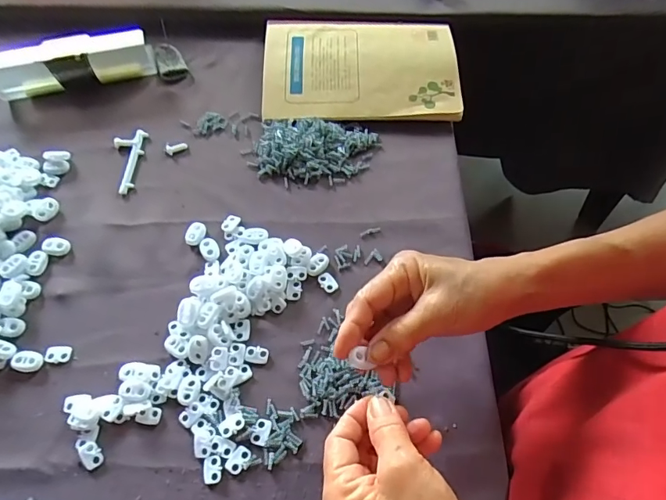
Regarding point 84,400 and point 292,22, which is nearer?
point 84,400

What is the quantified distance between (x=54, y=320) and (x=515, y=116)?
0.606 metres

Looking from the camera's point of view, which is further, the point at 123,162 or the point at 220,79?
the point at 220,79

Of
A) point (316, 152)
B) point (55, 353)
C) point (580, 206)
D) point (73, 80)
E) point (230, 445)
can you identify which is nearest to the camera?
point (230, 445)

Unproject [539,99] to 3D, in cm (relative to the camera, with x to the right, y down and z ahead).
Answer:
(29.1, -21.0, 62.4)

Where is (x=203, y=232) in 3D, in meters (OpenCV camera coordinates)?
(-0.115, -0.015, 0.433)

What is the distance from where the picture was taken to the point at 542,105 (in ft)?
2.071

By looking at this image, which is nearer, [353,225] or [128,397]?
[128,397]

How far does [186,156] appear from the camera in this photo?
0.482m

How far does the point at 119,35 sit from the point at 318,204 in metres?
0.286

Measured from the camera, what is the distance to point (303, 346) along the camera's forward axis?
37.6cm

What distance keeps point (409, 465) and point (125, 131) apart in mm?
442

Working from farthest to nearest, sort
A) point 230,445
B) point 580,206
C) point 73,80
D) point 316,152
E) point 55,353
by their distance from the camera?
point 580,206 → point 73,80 → point 316,152 → point 55,353 → point 230,445

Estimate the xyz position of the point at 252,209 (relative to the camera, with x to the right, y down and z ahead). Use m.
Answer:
(-0.073, -0.037, 0.446)

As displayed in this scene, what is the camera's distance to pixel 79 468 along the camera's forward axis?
34.6 cm

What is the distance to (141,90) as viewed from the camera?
53.6 cm

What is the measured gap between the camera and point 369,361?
11.70 inches

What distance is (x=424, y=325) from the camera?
0.284m

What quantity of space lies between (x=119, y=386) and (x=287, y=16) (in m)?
0.438

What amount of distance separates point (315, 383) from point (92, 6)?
1.658ft

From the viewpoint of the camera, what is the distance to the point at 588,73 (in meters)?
0.593

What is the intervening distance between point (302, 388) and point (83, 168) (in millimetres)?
315

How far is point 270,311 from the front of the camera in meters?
0.392
